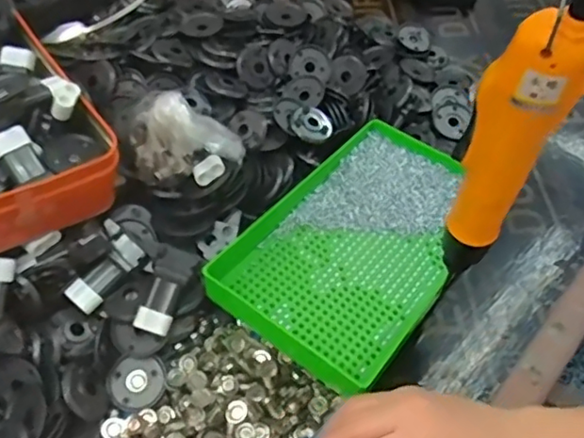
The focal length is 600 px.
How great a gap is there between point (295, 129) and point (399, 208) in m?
0.12

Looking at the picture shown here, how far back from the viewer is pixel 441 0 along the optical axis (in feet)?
2.53

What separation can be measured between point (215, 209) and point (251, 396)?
0.482ft

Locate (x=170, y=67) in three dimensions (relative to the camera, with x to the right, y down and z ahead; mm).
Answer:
(-112, -141, 554)

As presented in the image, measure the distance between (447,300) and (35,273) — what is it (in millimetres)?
322

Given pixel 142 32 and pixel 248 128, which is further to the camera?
pixel 142 32

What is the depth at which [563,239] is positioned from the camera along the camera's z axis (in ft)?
1.77

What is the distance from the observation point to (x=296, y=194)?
523mm

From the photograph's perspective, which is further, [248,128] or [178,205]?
[248,128]

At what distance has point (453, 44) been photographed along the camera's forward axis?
28.16 inches

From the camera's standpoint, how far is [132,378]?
1.460ft

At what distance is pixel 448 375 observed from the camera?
459 millimetres

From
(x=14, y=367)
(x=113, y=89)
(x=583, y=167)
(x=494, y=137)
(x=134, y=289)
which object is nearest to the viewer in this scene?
(x=494, y=137)

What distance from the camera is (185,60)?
1.844 feet

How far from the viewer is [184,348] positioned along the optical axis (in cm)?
46.4

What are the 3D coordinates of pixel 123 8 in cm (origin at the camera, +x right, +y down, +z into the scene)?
(-18.4, -23.2, 65.4)

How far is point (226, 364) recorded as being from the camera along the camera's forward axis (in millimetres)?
443

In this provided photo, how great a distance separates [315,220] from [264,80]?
6.33 inches

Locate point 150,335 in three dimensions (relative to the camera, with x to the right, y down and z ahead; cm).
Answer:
(-10.6, 8.7, 45.1)

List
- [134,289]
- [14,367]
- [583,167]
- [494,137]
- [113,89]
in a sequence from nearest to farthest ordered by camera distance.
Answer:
[494,137] < [14,367] < [134,289] < [113,89] < [583,167]

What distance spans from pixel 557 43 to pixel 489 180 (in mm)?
100

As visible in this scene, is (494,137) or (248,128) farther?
(248,128)

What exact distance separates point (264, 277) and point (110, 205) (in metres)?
0.13
